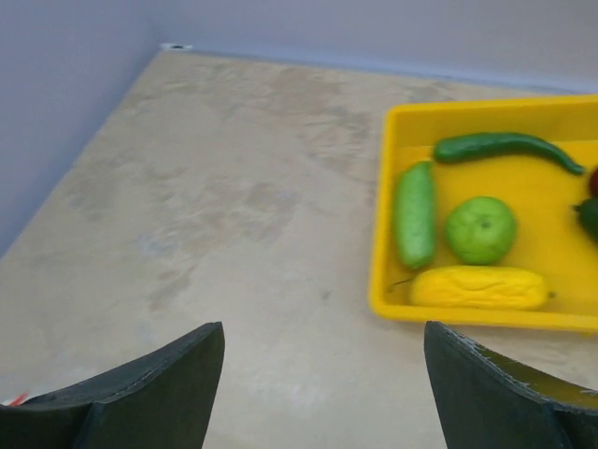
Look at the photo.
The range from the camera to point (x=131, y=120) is 67.9 cm.
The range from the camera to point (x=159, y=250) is 53.3 cm.
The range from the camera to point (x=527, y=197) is 42.3 cm.
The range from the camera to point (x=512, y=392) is 7.7 cm.
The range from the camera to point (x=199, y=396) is 12.2 cm.
